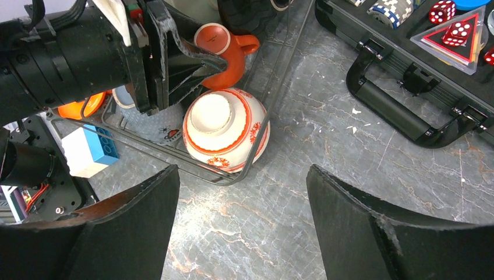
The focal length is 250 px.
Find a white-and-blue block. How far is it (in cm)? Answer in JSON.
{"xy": [90, 151], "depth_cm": 36.1}
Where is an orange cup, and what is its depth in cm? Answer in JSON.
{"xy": [215, 39], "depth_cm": 25.5}
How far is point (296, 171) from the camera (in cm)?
32.3
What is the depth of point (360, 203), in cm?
8.7
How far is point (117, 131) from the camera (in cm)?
38.1
